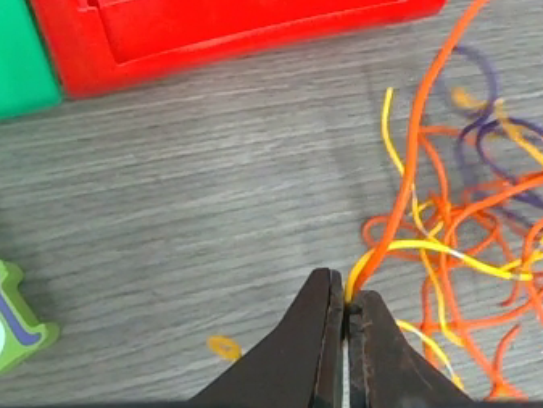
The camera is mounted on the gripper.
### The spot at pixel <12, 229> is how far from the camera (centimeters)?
About 22.5 centimeters.

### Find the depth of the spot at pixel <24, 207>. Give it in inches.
About 8.9 inches.

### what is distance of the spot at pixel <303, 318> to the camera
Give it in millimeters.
About 119 millimeters.

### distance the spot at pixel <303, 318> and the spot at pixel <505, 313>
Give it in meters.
About 0.143 meters.

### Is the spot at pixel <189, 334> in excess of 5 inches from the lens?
Yes.

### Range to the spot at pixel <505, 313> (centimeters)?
About 23.8 centimeters.

